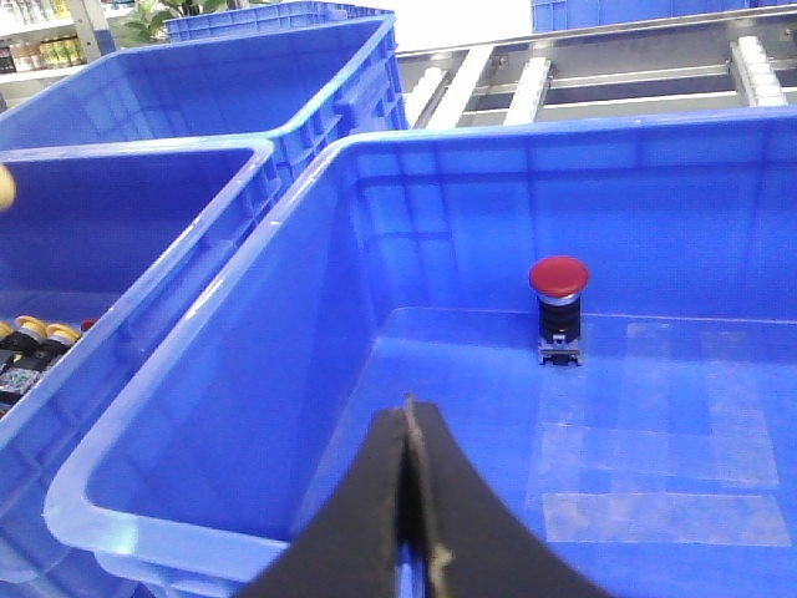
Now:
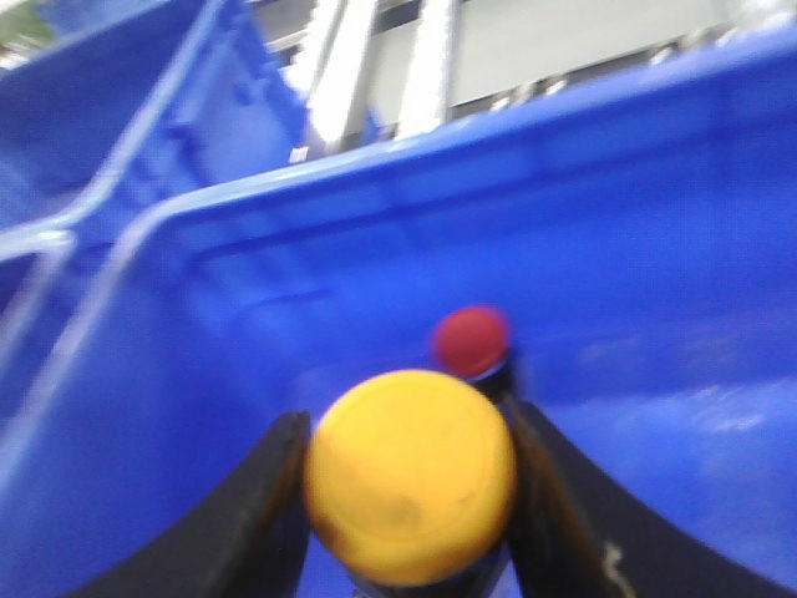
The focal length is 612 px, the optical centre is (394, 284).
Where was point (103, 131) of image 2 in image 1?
[240, 116]
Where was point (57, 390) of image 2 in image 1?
[280, 221]
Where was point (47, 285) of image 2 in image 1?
[257, 171]
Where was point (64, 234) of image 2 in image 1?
[269, 143]
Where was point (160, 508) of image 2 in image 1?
[306, 339]
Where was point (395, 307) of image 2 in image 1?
[492, 259]
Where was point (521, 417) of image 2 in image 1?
on the gripper
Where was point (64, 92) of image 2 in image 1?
[222, 76]
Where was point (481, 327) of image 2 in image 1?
[567, 269]
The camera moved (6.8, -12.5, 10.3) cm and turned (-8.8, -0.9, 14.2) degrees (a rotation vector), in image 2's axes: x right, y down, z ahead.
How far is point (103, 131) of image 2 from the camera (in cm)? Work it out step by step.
Same point in image 1: (240, 116)
Lens distortion: small
With the camera's turn undone = (240, 116) rotated by (8.8, 0.9, -14.2) degrees = (192, 57)
Shift in x = 192 - 103 = 89 px
Pixels from centre = 192 - 394 = -202 px
Depth = (focal length * move right - pixels from centre * move ahead) / shift = (612 * 6.8 - (-202) * 10.3) / 89 = (4161.6 - (-2080.6)) / 89 = 6242.2 / 89 = 70.1 cm
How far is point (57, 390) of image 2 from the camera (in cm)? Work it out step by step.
Same point in image 1: (280, 221)
Lens distortion: small
With the camera's turn undone = (280, 221) rotated by (8.8, 0.9, -14.2) degrees = (263, 155)
Shift in y = 155 - 390 = -235 px
Pixels from centre = 155 - 284 = -129 px
Depth = (focal length * move down - pixels from centre * move ahead) / shift = (612 * (-12.5) - (-129) * 10.3) / (-235) = (-7650 - (-1328.7)) / (-235) = -6321.3 / (-235) = 26.9 cm
